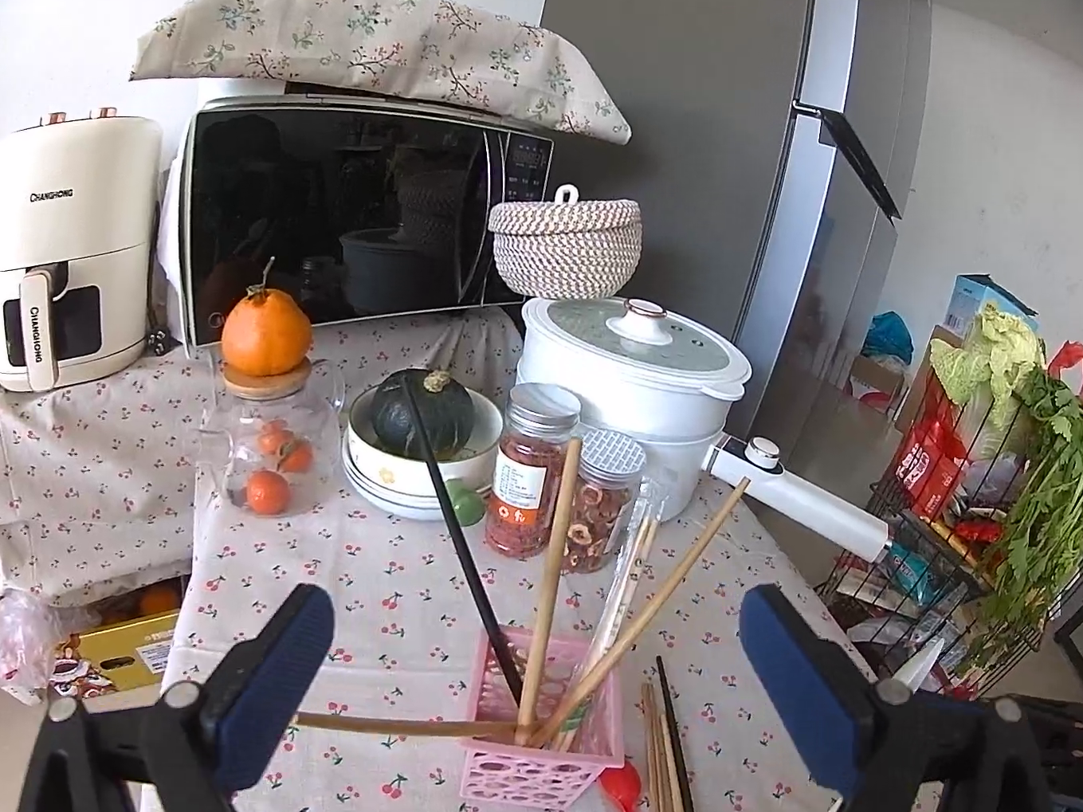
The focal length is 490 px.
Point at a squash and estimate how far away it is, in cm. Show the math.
Pixel: (447, 412)
Endpoints: (370, 412), (475, 415)
Apparent span = √((475 − 370)² + (415 − 412)²) = 105 px
Actual span ≈ 9.6 cm
Distance from the camera = focal length × actual span / apparent span = 490 × 9.6 / 105 = 44.8 cm
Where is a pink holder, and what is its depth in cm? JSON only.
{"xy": [514, 774], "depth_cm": 21.4}
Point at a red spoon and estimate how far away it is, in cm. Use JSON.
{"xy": [620, 782], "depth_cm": 25.8}
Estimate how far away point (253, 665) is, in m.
0.07
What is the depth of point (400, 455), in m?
0.43
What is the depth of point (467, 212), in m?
0.55
